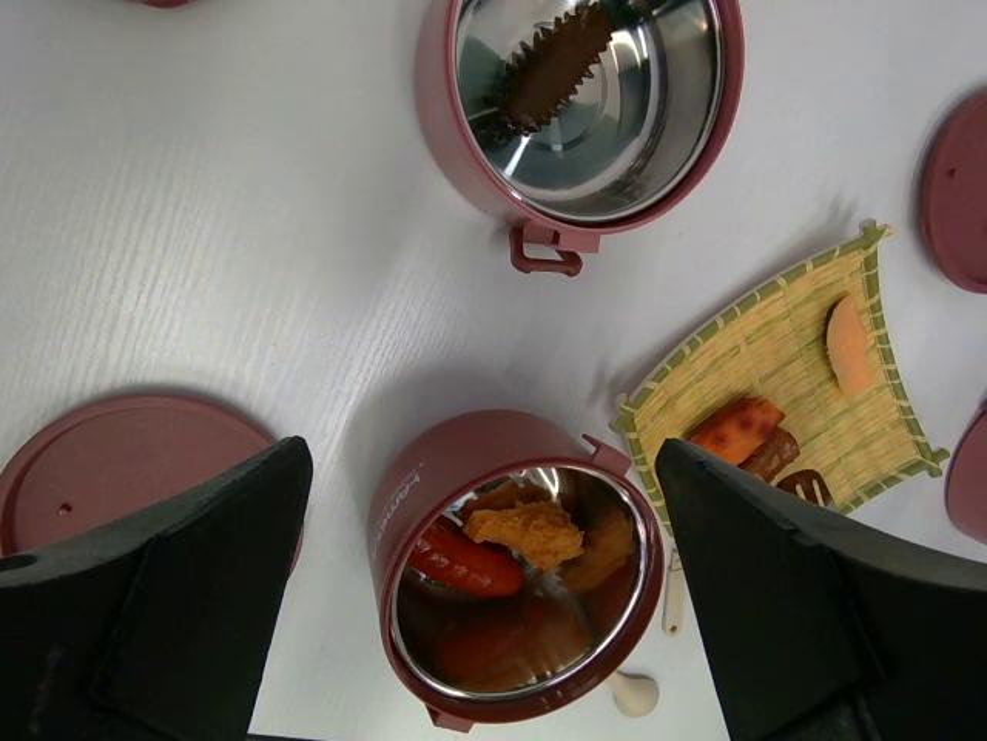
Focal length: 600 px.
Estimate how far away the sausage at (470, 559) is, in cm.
34.1
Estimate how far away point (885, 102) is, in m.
0.39
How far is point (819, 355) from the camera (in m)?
0.42
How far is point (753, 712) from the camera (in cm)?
9.9
